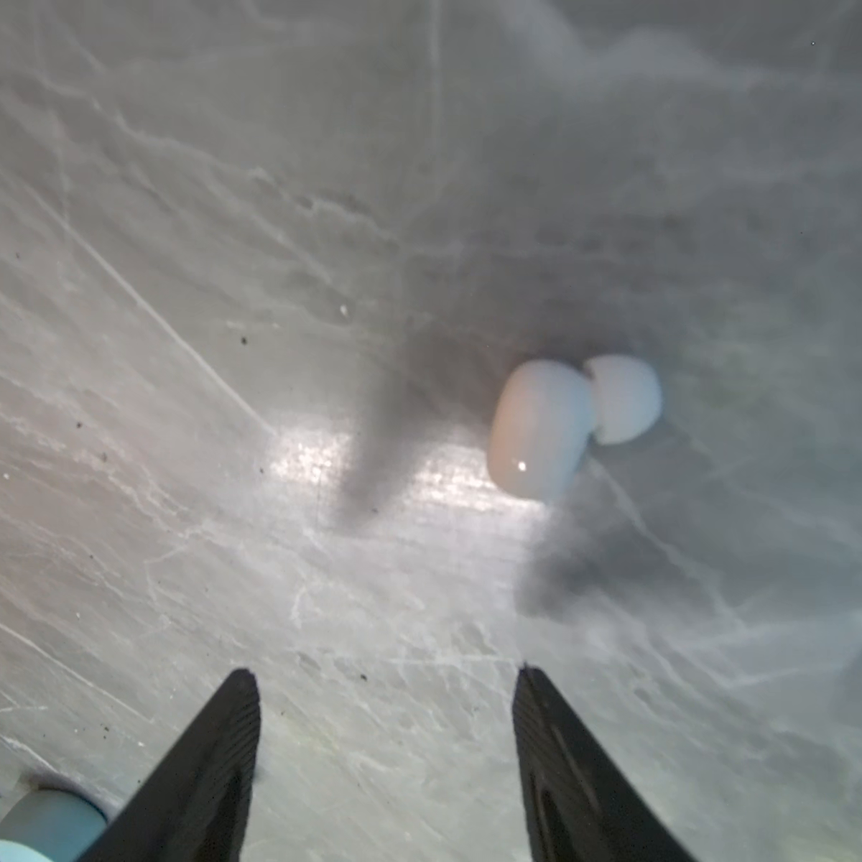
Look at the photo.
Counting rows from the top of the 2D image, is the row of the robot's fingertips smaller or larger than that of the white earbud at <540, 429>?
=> Larger
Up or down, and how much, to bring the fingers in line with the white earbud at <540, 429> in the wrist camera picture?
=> Up: 5 centimetres
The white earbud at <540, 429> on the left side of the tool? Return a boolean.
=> False
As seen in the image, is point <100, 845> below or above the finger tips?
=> Below
